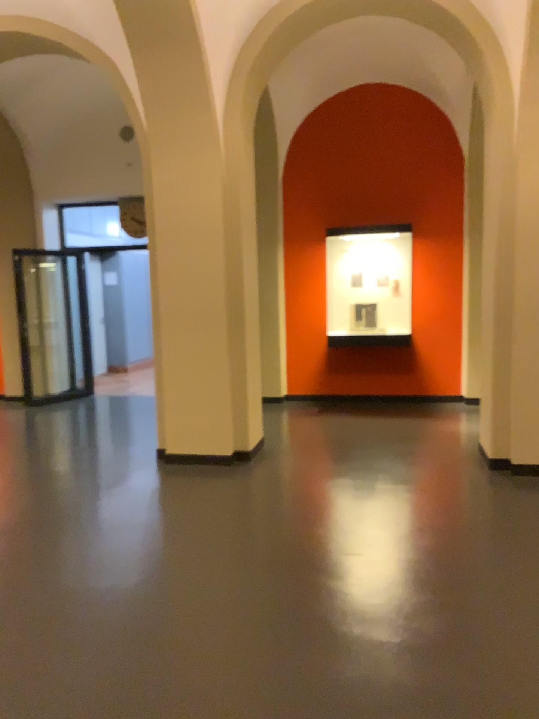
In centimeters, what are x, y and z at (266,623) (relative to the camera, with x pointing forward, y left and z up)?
(261, 1, -117)

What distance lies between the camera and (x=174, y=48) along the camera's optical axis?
425 centimetres

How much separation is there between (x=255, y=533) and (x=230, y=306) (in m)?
1.99

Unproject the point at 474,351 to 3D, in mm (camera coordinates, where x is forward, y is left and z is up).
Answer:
(4703, -1603, 4)

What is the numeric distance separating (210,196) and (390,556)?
2991 mm

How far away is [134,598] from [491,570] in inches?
69.5

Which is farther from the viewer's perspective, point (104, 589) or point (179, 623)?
point (104, 589)

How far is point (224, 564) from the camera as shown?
3.17 meters

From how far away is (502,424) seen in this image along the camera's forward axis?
15.0 feet

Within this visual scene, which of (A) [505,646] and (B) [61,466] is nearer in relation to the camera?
(A) [505,646]

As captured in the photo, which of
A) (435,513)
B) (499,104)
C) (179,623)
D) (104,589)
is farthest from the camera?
(499,104)

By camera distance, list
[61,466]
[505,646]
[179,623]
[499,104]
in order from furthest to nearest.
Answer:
1. [61,466]
2. [499,104]
3. [179,623]
4. [505,646]

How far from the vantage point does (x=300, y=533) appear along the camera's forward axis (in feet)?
11.6

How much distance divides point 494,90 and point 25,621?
171 inches

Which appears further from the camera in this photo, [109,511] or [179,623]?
[109,511]

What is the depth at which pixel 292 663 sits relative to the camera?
2342 millimetres

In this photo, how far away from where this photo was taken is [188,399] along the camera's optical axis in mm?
4914

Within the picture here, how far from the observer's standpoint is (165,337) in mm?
4797

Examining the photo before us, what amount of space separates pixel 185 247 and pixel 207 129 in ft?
2.97

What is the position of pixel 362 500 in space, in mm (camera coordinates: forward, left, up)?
(4031, -626, -989)

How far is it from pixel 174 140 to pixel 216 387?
195 cm

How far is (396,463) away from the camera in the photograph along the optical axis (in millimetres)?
4746

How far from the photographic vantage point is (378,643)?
2.45m
